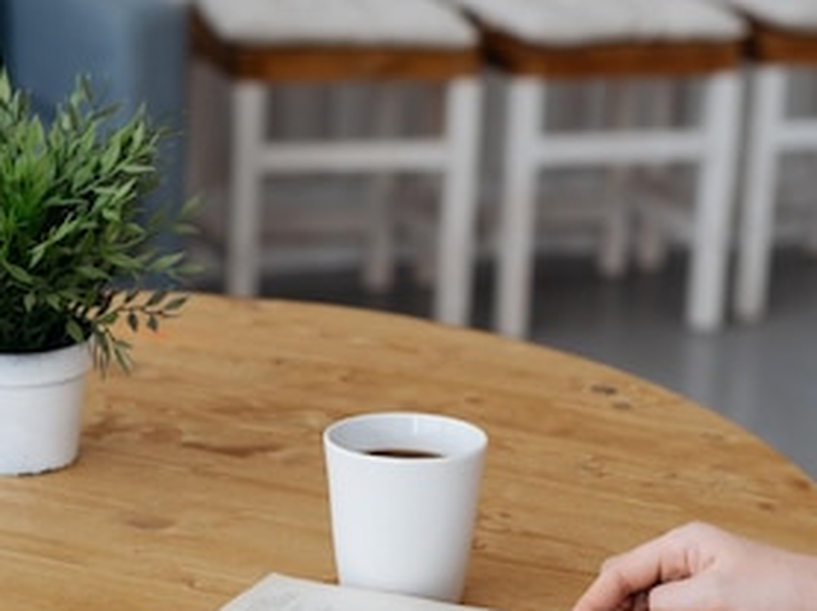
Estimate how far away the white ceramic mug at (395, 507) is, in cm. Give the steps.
Edge pixels: (404, 412), (404, 596)
Real span ≈ 9.5 cm
Span in pixels = 596 - 412 = 184 px
Focal length ≈ 2300 px
Distance from the camera = focal length * real span / span in pixels = 2300 * 9.5 / 184 = 118.8 cm
